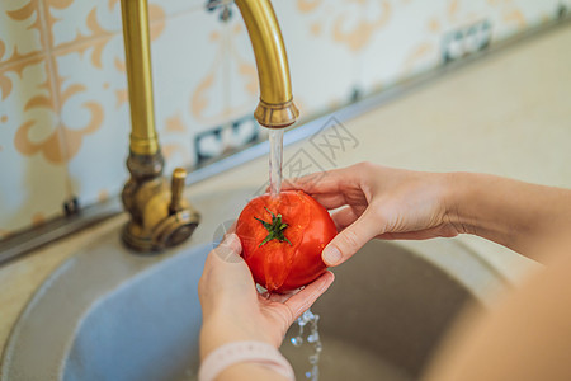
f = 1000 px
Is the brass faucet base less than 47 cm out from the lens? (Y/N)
N
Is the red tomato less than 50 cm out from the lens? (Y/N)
N
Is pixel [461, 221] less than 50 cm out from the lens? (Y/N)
N
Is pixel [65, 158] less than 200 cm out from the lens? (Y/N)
Y
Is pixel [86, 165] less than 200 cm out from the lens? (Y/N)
Y
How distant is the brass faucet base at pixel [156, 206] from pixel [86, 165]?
approximately 9.5 cm
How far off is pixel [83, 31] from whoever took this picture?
approximately 91.2 cm
